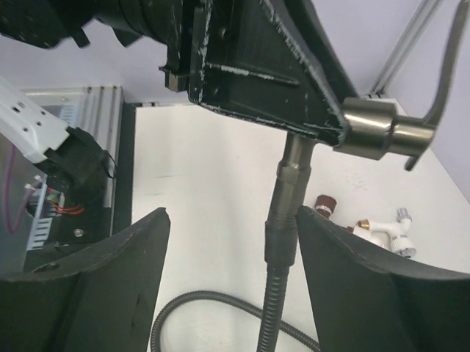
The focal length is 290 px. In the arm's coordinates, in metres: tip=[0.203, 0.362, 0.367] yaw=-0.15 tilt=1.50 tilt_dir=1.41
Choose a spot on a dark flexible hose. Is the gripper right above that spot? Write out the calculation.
Dark flexible hose: pixel (188, 297)
Where the gripper would land: (210, 324)
Gap right in the image ≈ -0.037 m
Gap up in the image ≈ 0.037 m
Image right, in the arm's axes = (cos(yaw), sin(yaw)) = (cos(-0.15), sin(-0.15)) = (0.989, -0.149)
Image up, in the arm's axes = (-sin(yaw), cos(yaw)) = (0.149, 0.989)
Move = gap right × image right + gap up × image up = -0.037 × (0.989, -0.149) + 0.037 × (0.149, 0.989) = (-0.031, 0.042) m
Target = tip + move = (0.203, 0.362) + (-0.031, 0.042) = (0.172, 0.404) m
Length of the move = √((-0.031)² + 0.042²) = 0.052 m
Lined up (within 0.02 m)? 0.052 ≥ 0.02, so no
